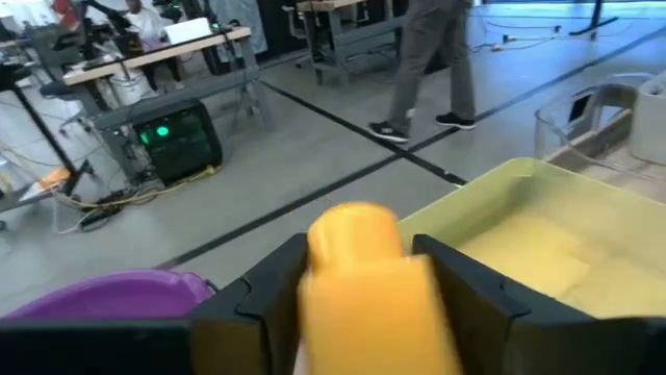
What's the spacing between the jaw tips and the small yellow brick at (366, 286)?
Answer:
Roughly 3.8 cm.
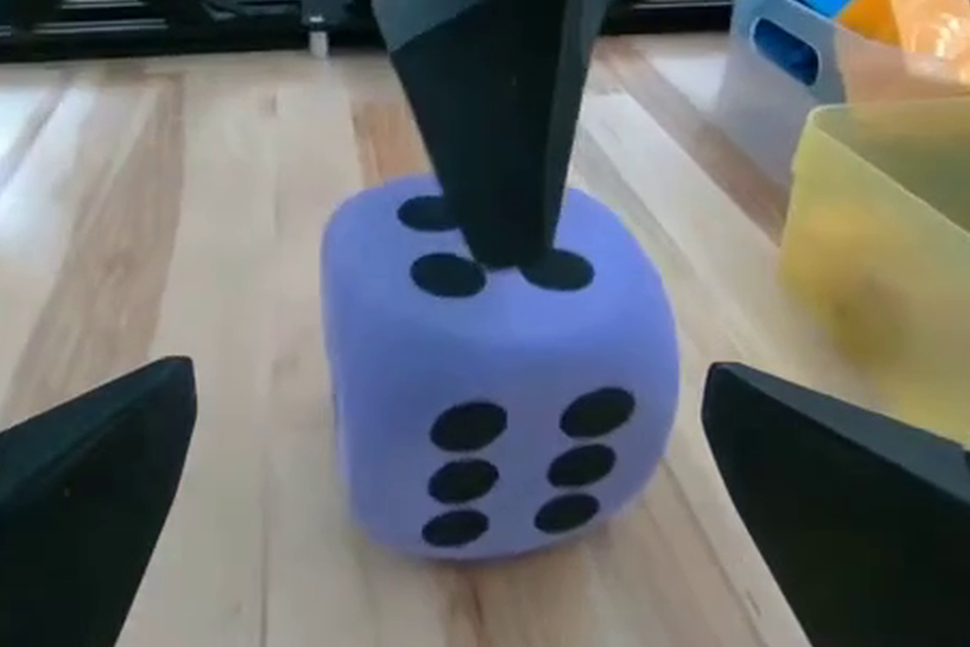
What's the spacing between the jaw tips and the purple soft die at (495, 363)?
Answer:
Roughly 3.5 cm.
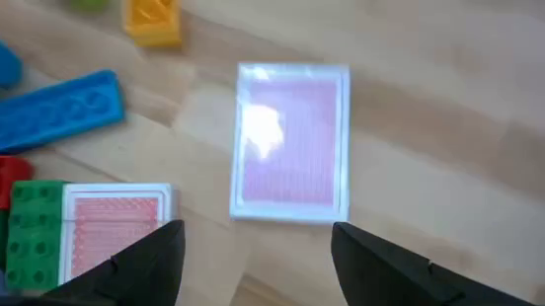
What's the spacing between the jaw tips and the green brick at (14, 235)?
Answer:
Roughly 15.9 cm.
